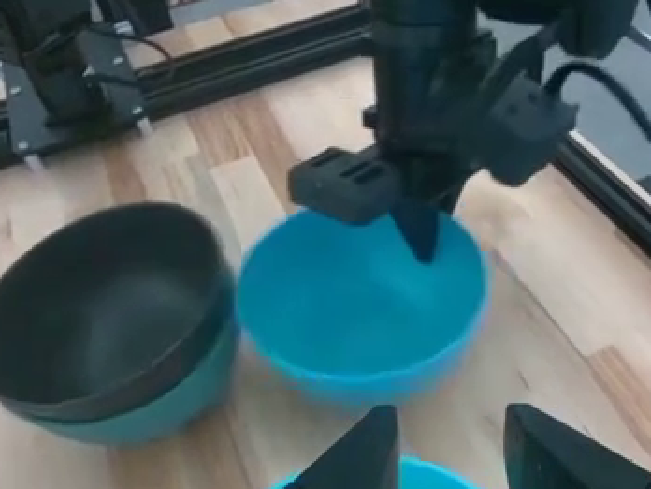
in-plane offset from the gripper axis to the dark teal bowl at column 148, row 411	Left by 5.6 inches / down by 4.1 inches
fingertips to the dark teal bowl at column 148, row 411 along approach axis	7.5 inches
